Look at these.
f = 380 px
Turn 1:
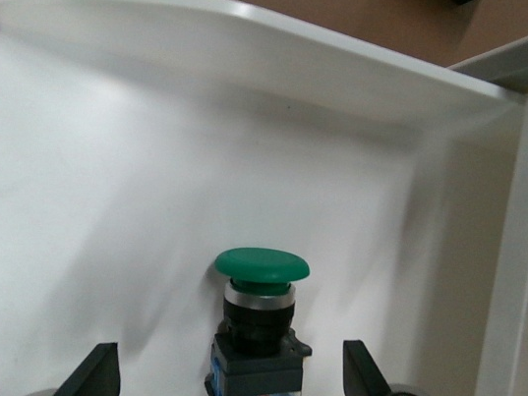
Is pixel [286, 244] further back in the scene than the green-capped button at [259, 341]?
Yes
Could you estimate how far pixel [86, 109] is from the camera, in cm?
15.4 cm
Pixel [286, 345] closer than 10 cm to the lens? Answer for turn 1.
No
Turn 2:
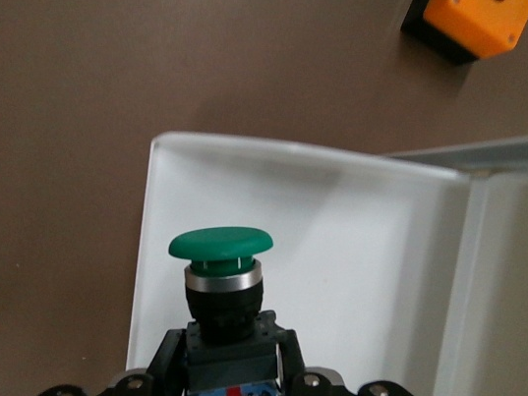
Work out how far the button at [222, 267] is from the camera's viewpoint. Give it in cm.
13.1 cm
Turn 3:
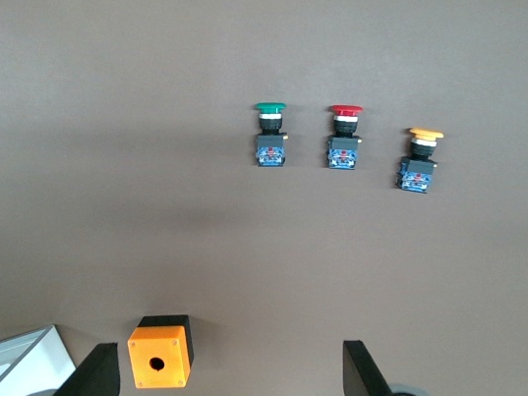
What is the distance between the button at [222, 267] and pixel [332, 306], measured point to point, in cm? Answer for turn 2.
18.9 cm
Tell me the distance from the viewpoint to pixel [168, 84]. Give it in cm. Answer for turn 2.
32.0 cm
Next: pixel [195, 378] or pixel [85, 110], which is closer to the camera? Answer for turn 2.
Pixel [195, 378]
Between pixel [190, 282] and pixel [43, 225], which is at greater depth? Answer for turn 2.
Pixel [43, 225]
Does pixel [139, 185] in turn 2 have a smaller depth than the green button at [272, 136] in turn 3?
Yes
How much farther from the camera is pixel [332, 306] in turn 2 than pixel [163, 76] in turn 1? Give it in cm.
13.3 cm
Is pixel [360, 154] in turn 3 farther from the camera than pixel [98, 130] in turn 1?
Yes
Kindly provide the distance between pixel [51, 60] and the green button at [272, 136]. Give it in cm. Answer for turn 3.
30.2 cm
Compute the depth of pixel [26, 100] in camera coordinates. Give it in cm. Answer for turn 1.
14.6 cm
